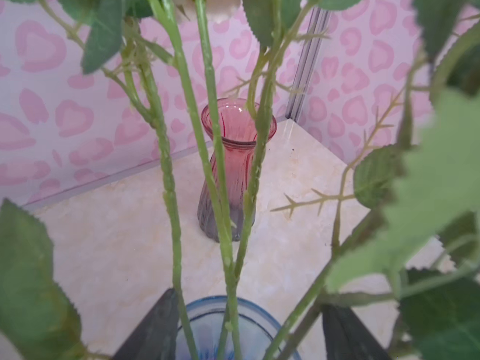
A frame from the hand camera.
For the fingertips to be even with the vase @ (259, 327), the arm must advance 1.5 in.
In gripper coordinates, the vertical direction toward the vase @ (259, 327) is down.
